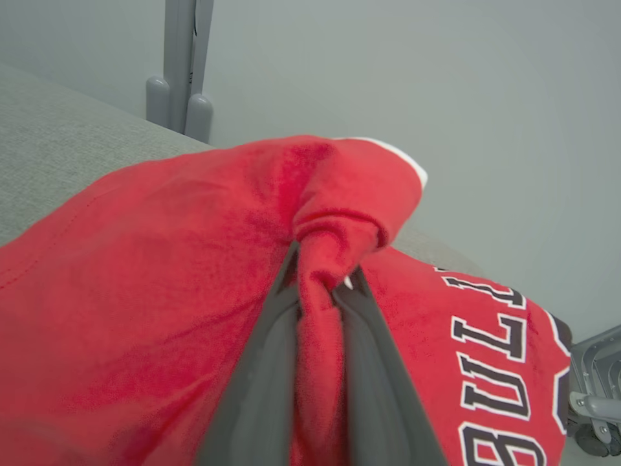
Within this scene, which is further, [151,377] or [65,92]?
[65,92]

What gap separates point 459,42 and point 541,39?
97 mm

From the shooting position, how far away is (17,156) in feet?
0.61

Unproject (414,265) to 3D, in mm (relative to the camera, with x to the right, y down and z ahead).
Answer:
(66, 20, 199)

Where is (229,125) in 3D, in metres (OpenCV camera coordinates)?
(-0.139, -0.185, 0.543)

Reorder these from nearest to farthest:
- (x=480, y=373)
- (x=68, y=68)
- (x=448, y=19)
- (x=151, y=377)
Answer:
(x=151, y=377) < (x=480, y=373) < (x=448, y=19) < (x=68, y=68)

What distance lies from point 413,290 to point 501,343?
6.8cm

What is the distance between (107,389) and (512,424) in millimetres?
194

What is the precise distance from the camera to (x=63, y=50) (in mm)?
499

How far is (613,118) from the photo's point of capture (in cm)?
40.9

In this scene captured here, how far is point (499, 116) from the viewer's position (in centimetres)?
44.1

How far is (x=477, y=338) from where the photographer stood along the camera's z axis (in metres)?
0.18

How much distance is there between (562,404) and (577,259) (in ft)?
1.84

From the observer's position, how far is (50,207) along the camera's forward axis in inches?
6.81

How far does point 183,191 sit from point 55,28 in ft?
1.86

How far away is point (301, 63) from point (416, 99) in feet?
0.57

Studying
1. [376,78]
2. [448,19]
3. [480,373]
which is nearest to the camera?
[480,373]

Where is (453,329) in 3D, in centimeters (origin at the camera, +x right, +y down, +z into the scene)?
(8.0, 5.4, 17.3)

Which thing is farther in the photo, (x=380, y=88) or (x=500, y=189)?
(x=500, y=189)

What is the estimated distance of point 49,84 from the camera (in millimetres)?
262

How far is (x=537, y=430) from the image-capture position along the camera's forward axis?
169mm

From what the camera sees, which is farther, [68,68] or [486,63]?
[68,68]

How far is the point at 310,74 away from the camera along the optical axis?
1.498ft
